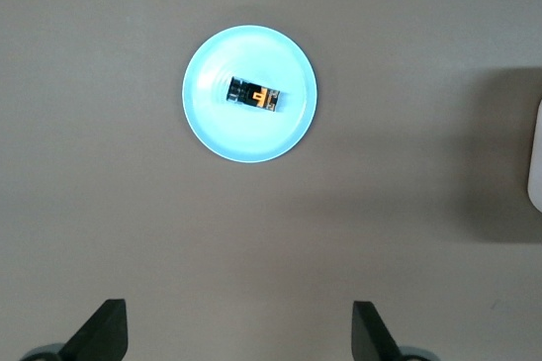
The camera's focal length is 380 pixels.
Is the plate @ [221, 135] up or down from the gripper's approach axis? up
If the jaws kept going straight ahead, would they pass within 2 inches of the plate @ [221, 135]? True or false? False.
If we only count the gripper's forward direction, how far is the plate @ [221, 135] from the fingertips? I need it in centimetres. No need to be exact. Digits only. 40
